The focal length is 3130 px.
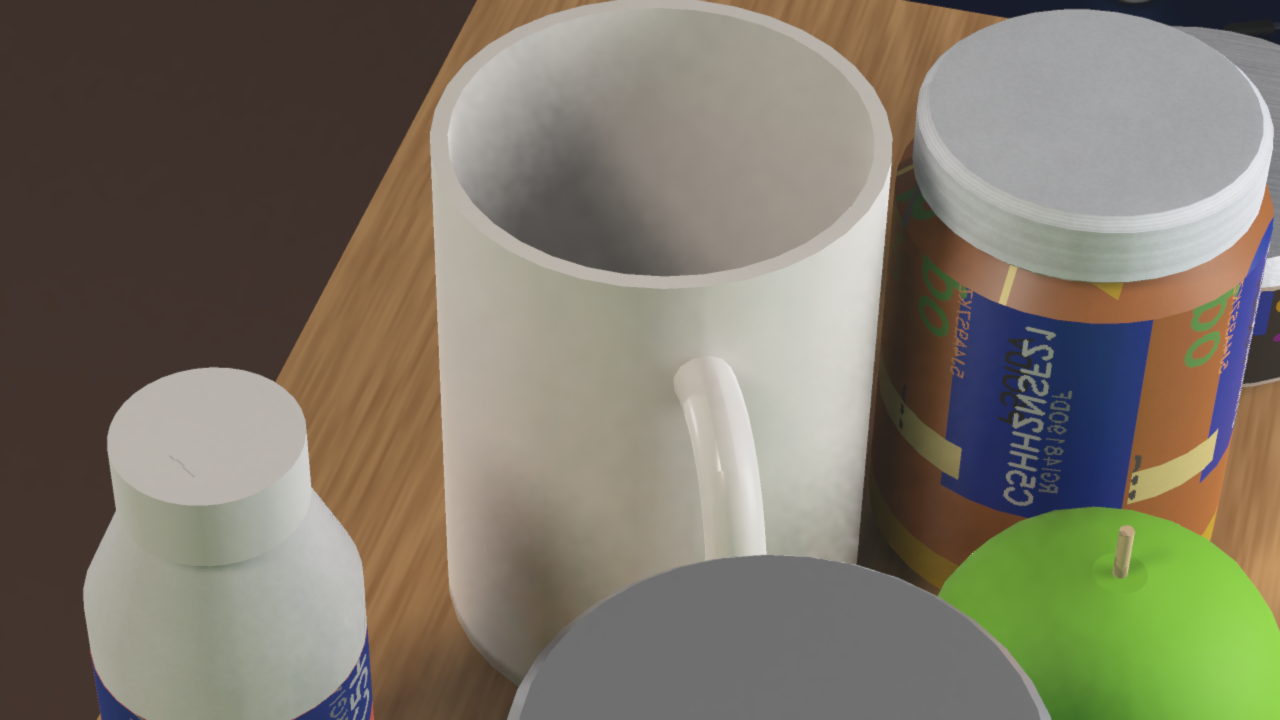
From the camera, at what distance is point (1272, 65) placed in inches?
26.11

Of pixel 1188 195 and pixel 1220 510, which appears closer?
pixel 1188 195

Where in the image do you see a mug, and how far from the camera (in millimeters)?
(644, 358), 511 millimeters

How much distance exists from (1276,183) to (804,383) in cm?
15.3

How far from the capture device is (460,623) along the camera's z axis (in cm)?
59.0

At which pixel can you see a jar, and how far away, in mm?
[1067,282], 534 mm

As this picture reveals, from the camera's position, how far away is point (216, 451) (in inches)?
18.53

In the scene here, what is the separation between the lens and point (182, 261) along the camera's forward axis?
2.451 metres

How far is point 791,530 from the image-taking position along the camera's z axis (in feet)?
1.804

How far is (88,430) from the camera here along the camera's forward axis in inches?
90.95

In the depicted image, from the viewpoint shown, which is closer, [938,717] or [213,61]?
[938,717]

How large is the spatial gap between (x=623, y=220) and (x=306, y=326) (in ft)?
0.306

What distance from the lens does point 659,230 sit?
1.938ft

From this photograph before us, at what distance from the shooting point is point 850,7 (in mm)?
735

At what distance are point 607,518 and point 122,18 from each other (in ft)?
7.256

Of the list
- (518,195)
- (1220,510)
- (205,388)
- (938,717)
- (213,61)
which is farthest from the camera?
(213,61)

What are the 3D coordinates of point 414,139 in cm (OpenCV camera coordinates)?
(-5.0, -4.9, 69.7)

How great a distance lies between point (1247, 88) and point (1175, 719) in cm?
11.5

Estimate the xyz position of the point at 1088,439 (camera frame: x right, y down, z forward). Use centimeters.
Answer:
(7.9, 1.4, 55.3)
